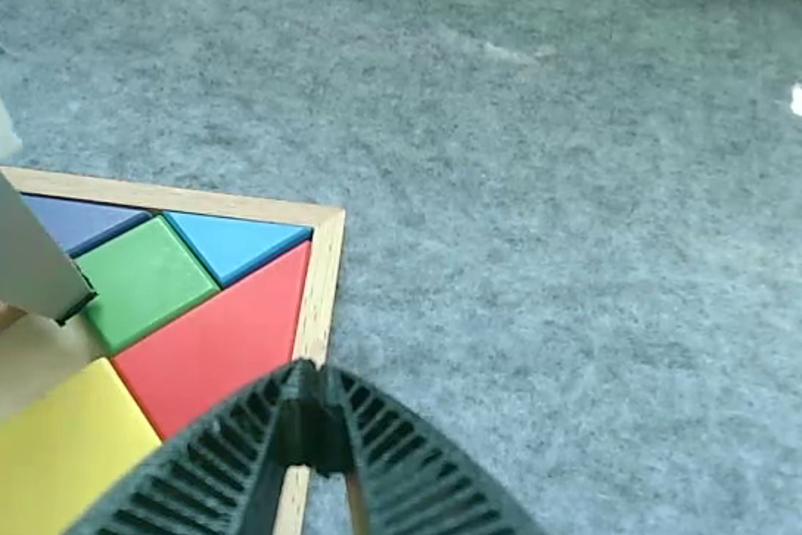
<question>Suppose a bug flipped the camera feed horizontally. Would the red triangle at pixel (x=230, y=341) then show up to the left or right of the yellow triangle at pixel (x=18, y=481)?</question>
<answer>Left.</answer>
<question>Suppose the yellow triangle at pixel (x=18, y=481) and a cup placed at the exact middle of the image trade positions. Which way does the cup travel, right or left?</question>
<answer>Left.</answer>
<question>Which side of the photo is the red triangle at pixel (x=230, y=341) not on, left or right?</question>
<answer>Right.</answer>
